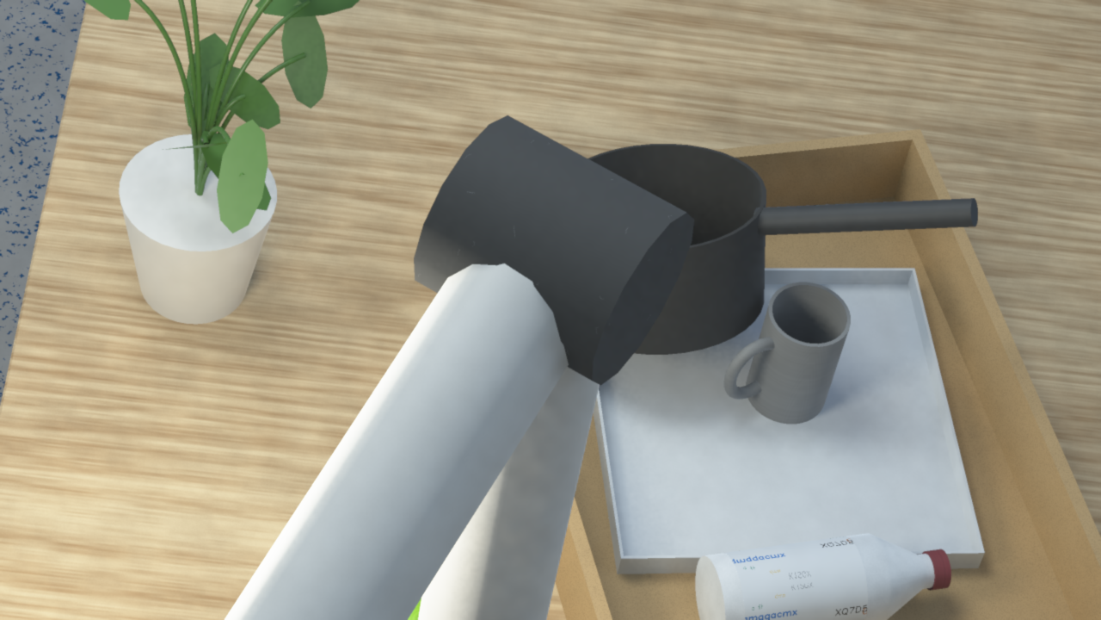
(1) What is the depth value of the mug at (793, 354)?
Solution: 2.22 m
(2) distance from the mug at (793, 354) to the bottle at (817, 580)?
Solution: 0.20 m
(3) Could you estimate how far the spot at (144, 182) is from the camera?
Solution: 2.22 m
